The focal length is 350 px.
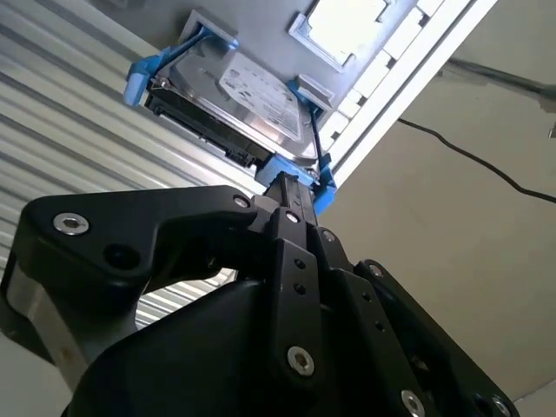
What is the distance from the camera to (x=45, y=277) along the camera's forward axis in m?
0.069

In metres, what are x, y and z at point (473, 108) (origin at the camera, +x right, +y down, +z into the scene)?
(0.644, -0.323, 1.117)

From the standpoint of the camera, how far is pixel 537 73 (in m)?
1.057

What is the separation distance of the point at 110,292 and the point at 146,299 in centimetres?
42.8

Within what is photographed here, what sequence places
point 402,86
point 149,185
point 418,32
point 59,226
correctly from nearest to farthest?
point 59,226, point 418,32, point 402,86, point 149,185

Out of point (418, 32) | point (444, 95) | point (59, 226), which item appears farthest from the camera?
point (444, 95)

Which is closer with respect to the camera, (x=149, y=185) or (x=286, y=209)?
(x=286, y=209)

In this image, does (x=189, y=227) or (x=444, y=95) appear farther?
(x=444, y=95)

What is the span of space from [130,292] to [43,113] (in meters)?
0.335

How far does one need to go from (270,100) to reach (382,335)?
178 millimetres

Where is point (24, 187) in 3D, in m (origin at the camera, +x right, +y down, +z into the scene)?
(-0.269, -0.021, 0.364)

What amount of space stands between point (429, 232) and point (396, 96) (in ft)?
3.964

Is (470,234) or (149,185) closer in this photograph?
(149,185)

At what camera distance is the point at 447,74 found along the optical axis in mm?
1059

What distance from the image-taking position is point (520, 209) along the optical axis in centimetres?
133.3

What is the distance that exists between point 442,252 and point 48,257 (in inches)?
62.46

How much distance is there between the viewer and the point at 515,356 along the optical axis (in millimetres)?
1886

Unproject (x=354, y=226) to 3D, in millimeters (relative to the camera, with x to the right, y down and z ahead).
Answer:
(314, 78, 1376)

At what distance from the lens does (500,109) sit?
1.116m

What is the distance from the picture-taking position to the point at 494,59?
1037mm

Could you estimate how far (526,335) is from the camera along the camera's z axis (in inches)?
69.96

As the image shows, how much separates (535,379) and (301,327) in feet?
8.729

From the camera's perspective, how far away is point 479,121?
44.89 inches
